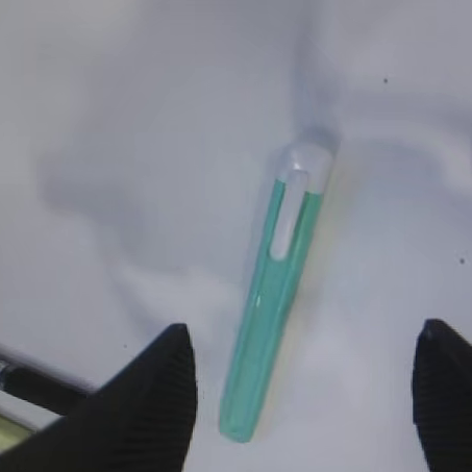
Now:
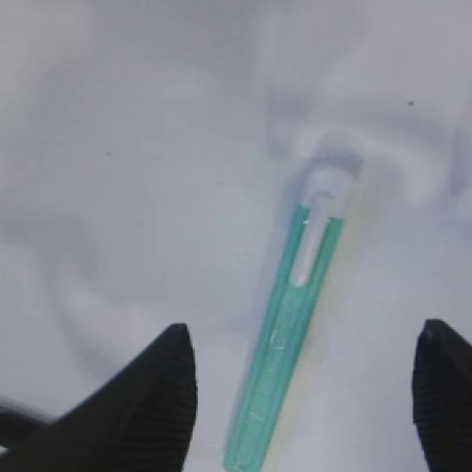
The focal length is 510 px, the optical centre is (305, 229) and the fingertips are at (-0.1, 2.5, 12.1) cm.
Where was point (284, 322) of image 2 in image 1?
[268, 293]
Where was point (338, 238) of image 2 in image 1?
[317, 212]
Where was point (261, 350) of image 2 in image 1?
[247, 319]
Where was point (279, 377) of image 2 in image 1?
[266, 345]
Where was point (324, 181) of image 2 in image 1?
[298, 159]
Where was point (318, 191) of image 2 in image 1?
[294, 168]
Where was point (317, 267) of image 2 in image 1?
[297, 240]
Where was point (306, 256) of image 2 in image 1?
[286, 230]
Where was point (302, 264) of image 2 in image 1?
[282, 237]
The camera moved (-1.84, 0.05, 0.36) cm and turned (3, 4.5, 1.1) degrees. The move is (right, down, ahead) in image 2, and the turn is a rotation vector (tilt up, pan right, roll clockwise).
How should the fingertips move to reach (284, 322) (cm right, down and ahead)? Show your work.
Same point in image 1: (268, 293)
Lens distortion: small
Corrected for the turn = (268, 293) rotated by (-3, -4.5, -1.1) degrees = (228, 322)
Parallax in x = 228 − 284 = -56 px
Pixels from centre = 228 − 305 = -77 px
Depth = (focal length × move right − pixels from centre × move ahead) / parallax = (510 × (-1.84) − (-77) × 0.36) / (-56) = (-938.4 − (-27.72)) / (-56) = -910.68 / (-56) = 16.3 cm
Right of the camera = (x − centre x) × depth / focal length = (284 − 305) × 16.3 / 510 = -0.7 cm
Down from the camera = (y − centre y) × depth / focal length = (322 − 229) × 16.3 / 510 = 3.0 cm
From the fingertips = (right, down, depth) − fingertips = (-0.7, 3.0, 16.3) − (-0.1, 2.5, 12.1) = (-0.6, 0.5, 4.2) cm
Between the fingers? no
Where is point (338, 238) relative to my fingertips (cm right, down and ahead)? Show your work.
Same point in image 1: (317, 212)
Lens distortion: small
Corrected for the turn = (317, 212) rotated by (-3, -4.5, -1.1) degrees = (277, 239)
Parallax in x = 277 − 338 = -61 px
Pixels from centre = 277 − 305 = -28 px
Depth = (focal length × move right − pixels from centre × move ahead) / parallax = (510 × (-1.84) − (-28) × 0.36) / (-61) = (-938.4 − (-10.08)) / (-61) = -928.32 / (-61) = 15.2 cm
Right of the camera = (x − centre x) × depth / focal length = (338 − 305) × 15.2 / 510 = 1.0 cm
Down from the camera = (y − centre y) × depth / focal length = (238 − 229) × 15.2 / 510 = 0.3 cm
From the fingertips = (right, down, depth) − fingertips = (1.0, 0.3, 15.2) − (-0.1, 2.5, 12.1) = (1.1, -2.2, 3.1) cm
Between the fingers? no
